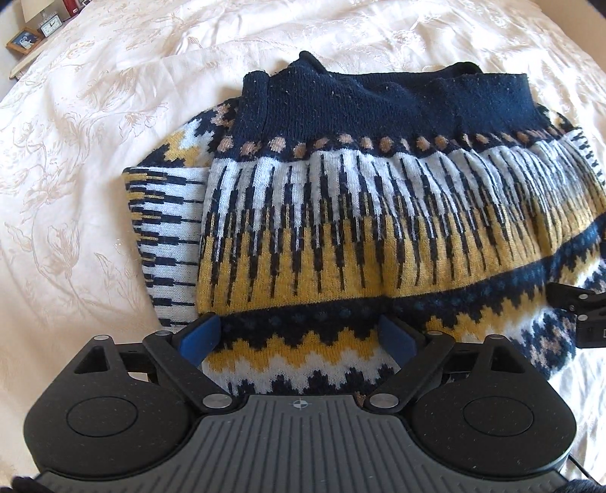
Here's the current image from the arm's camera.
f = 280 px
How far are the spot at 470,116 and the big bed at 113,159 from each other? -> 292mm
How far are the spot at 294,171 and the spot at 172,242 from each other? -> 83mm
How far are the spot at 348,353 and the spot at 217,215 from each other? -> 103mm
